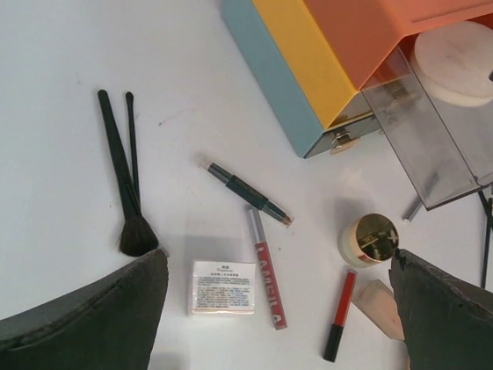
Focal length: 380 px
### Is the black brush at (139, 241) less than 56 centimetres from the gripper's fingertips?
yes

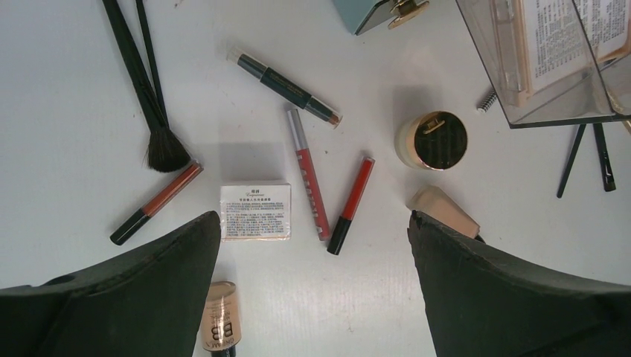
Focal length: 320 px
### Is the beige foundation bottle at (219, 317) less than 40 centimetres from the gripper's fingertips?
yes

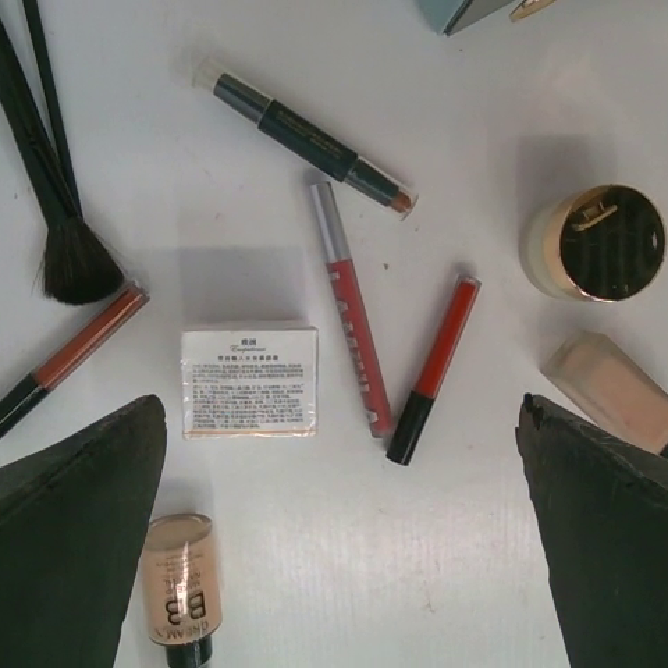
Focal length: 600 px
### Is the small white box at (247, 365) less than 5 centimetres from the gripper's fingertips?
no

